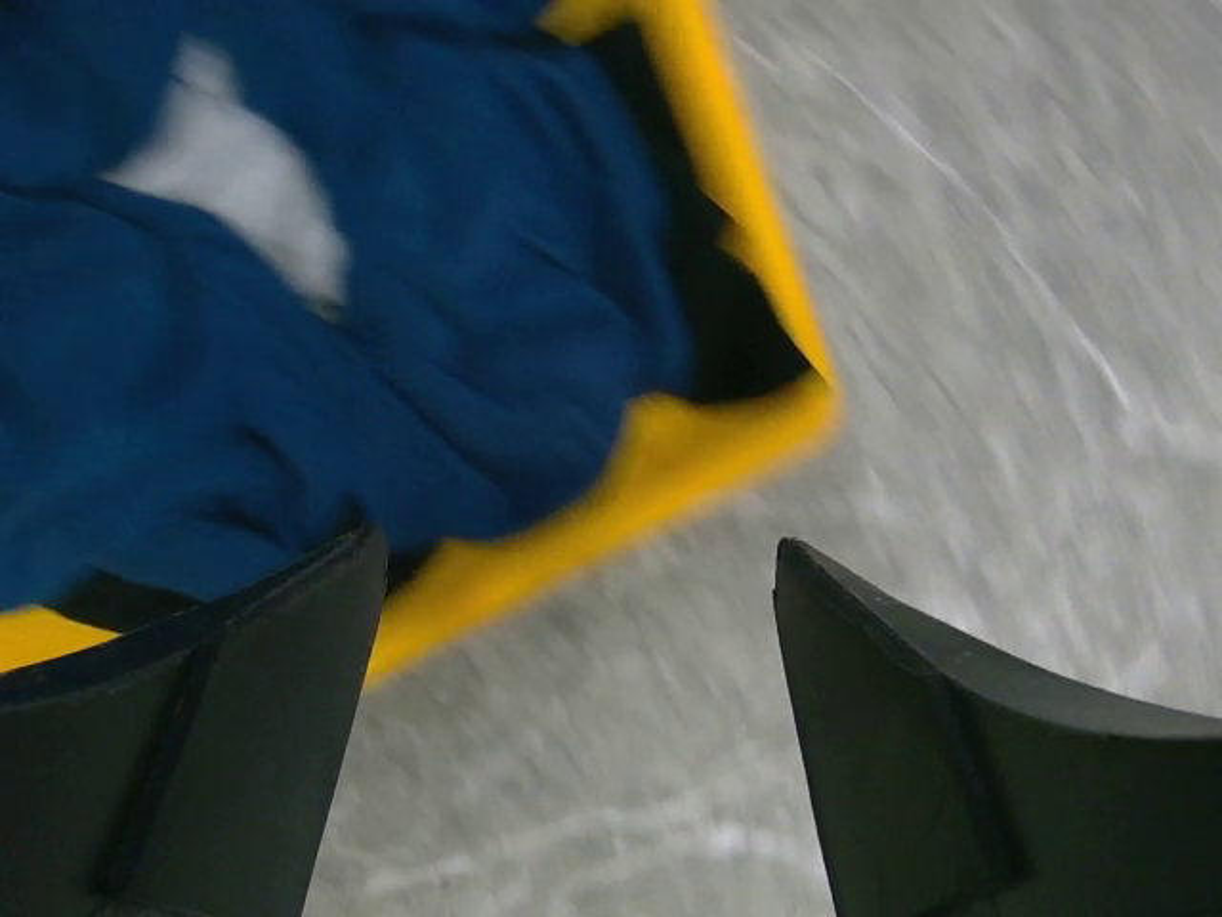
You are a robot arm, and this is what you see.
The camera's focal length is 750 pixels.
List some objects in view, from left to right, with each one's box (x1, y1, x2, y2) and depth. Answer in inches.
1. dark blue cloth: [0, 0, 691, 608], 7.7 in
2. yellow bin: [0, 0, 840, 682], 10.0 in
3. white cloth: [105, 42, 348, 315], 7.8 in

